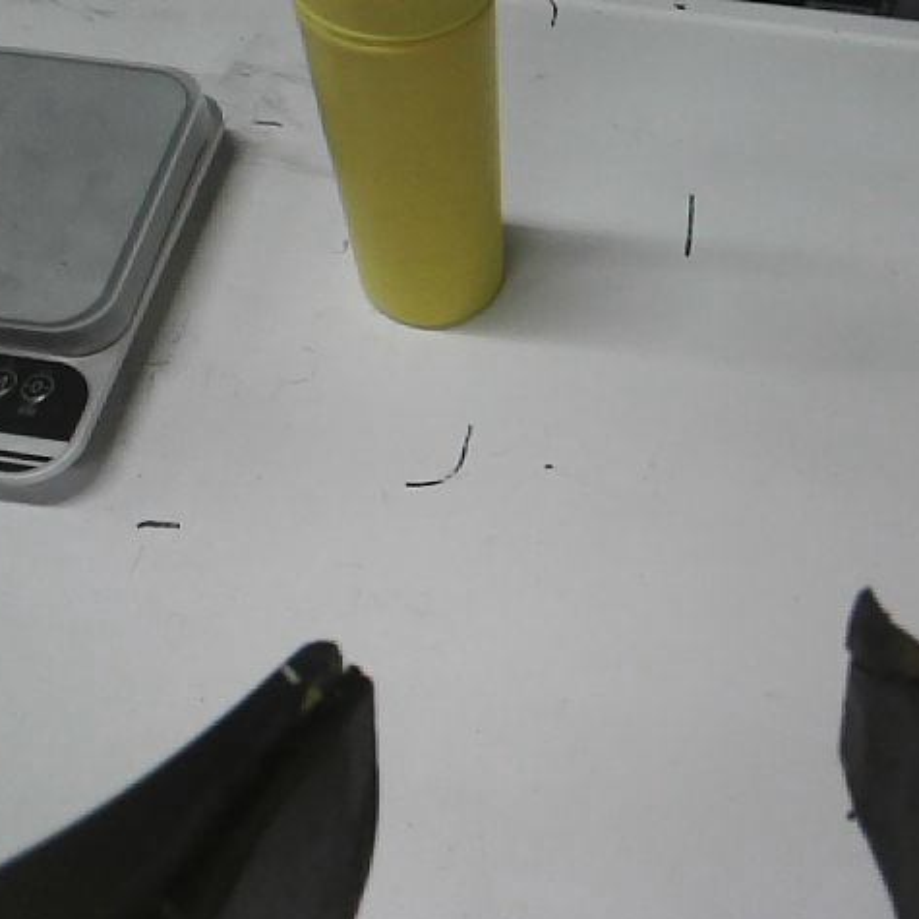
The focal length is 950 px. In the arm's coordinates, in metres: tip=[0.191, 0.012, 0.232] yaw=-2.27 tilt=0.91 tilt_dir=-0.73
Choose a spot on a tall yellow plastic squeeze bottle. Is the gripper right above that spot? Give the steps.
Tall yellow plastic squeeze bottle: pixel (403, 68)
Going straight down, the gripper lands at: (583, 910)
Gap right in the image ≈ -0.055 m
Gap up in the image ≈ 0.222 m
Image right, in the arm's axes = (cos(yaw), sin(yaw)) = (cos(-2.27), sin(-2.27)) = (-0.644, -0.765)
Image up, in the arm's axes = (-sin(yaw), cos(yaw)) = (0.765, -0.644)
Move = gap right × image right + gap up × image up = -0.055 × (-0.644, -0.765) + 0.222 × (0.765, -0.644) = (0.205, -0.101) m
Goal = tip + move = (0.191, 0.012) + (0.205, -0.101) = (0.396, -0.089) m
Length of the move = √(0.205² + (-0.101)²) = 0.229 m
Lined up (within 0.02 m)? 0.229 ≥ 0.02, so no
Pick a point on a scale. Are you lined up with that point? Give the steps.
Scale: pixel (93, 149)
Going straight down, the gripper lands at: (583, 910)
Gap right in the image ≈ -0.201 m
Gap up in the image ≈ 0.283 m
Image right, in the arm's axes = (cos(yaw), sin(yaw)) = (cos(-2.27), sin(-2.27)) = (-0.644, -0.765)
Image up, in the arm's axes = (-sin(yaw), cos(yaw)) = (0.765, -0.644)
Move = gap right × image right + gap up × image up = -0.201 × (-0.644, -0.765) + 0.283 × (0.765, -0.644) = (0.346, -0.028) m
Goal = tip + move = (0.191, 0.012) + (0.346, -0.028) = (0.537, -0.016) m
Length of the move = √(0.346² + (-0.028)²) = 0.347 m
Lined up (within 0.02 m)? 0.347 ≥ 0.02, so no
